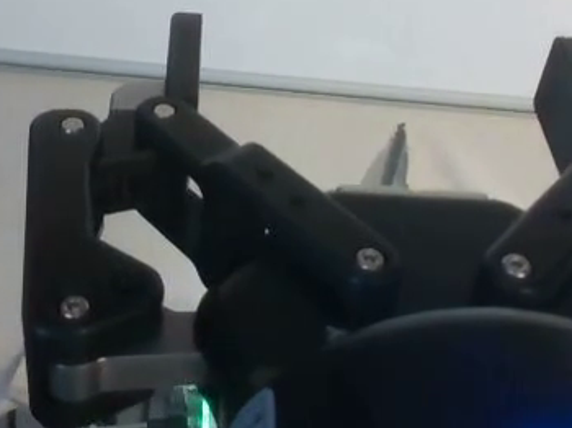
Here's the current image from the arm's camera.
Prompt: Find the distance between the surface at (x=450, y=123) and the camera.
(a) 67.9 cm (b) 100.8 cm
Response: a

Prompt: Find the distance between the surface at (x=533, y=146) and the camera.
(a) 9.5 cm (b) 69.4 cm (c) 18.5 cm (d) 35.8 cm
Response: b

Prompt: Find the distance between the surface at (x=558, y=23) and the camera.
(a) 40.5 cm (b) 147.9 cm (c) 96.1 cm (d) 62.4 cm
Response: d

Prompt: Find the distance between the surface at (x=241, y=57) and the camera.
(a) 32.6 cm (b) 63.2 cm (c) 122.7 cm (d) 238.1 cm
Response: b

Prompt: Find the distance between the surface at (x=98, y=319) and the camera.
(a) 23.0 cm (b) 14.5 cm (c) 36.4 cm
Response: b

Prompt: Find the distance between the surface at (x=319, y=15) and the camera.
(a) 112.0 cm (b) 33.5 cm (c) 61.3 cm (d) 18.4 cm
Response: c

